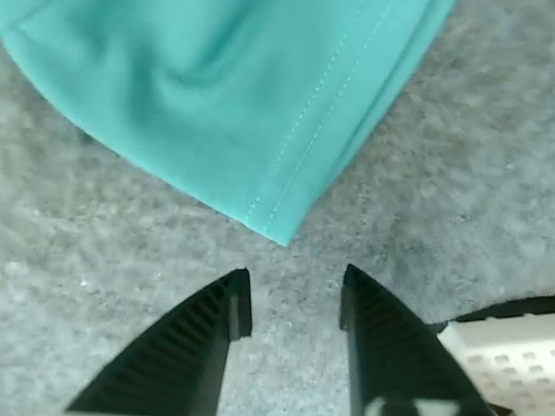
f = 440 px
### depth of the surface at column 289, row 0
12.6 centimeters

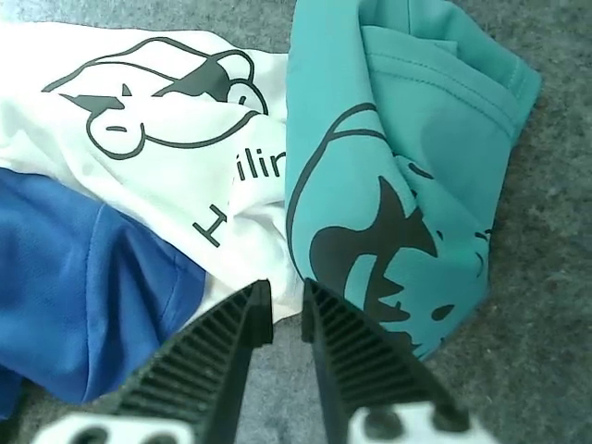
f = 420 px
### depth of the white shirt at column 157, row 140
20.7 centimeters

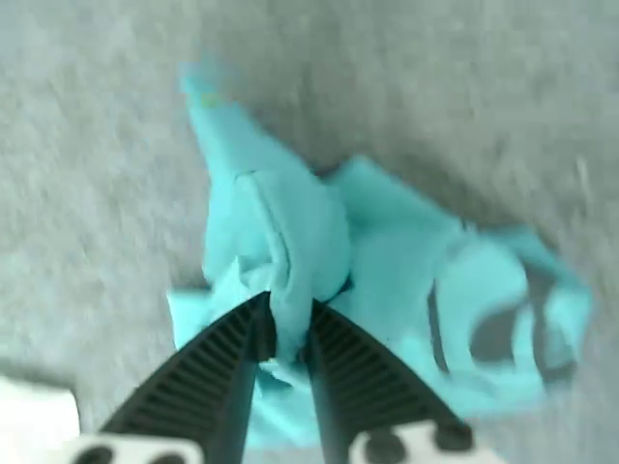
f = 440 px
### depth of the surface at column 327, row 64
21.6 centimeters

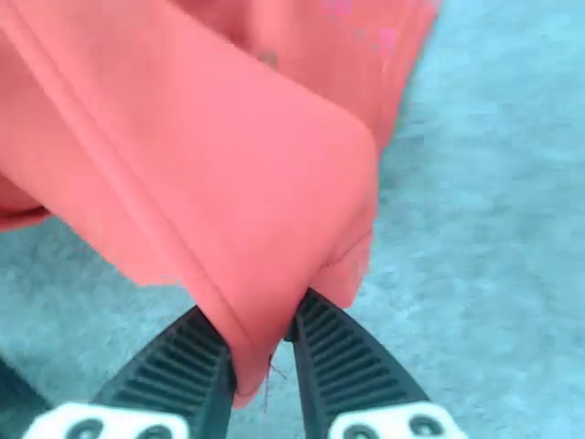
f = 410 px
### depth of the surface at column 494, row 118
22.0 centimeters

